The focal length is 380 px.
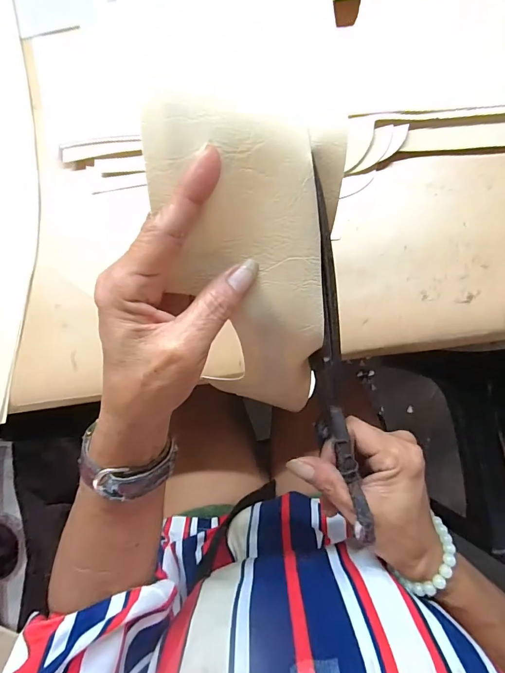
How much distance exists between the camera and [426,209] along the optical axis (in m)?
0.32

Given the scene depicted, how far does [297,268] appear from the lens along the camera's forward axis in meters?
0.19

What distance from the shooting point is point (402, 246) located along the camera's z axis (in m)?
0.32

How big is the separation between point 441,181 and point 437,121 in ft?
0.15

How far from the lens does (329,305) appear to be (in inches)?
7.73

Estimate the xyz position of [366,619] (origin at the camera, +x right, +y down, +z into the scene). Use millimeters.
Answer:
(64, 159, 216)

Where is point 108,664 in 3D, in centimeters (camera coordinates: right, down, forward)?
(-7.9, 18.1, 21.2)

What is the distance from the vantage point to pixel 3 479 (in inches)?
31.95

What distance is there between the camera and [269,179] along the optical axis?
170mm

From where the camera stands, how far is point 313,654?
19.7cm

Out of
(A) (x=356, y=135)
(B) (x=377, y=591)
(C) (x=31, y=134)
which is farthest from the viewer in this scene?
(C) (x=31, y=134)

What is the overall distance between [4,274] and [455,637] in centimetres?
42.3

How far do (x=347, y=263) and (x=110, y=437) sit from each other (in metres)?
0.22

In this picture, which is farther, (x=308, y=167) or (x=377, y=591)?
(x=377, y=591)

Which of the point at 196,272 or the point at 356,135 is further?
the point at 356,135

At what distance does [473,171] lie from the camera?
0.31 m

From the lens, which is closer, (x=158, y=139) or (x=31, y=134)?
(x=158, y=139)

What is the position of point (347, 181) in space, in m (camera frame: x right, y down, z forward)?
(0.080, -0.131, 0.324)

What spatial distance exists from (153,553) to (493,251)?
34.1 cm

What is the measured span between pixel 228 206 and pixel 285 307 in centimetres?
5.8

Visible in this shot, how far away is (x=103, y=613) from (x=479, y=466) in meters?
0.65

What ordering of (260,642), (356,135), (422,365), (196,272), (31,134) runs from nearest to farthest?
(196,272) < (260,642) < (356,135) < (31,134) < (422,365)

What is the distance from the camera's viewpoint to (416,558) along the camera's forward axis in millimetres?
245
